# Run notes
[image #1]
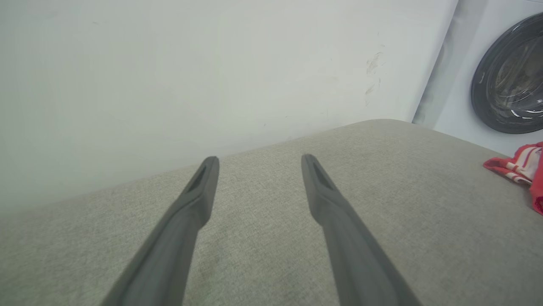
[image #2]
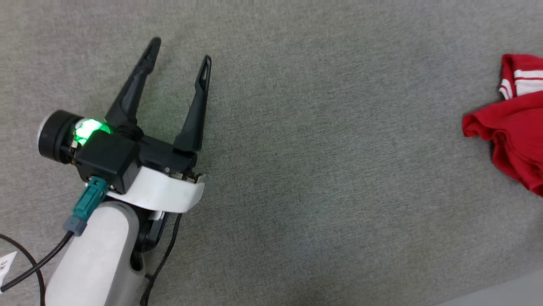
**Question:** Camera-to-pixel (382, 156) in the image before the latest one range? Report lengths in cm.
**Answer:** 32cm

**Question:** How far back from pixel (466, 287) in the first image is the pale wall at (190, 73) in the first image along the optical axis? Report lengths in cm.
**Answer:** 23cm

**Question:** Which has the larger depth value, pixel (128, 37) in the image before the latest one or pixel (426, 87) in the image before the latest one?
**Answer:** Pixel (426, 87) in the image before the latest one

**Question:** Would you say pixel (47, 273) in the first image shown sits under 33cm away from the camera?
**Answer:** Yep

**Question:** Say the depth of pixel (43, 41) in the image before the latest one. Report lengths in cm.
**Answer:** 25cm

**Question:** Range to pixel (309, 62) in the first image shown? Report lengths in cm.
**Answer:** 52cm

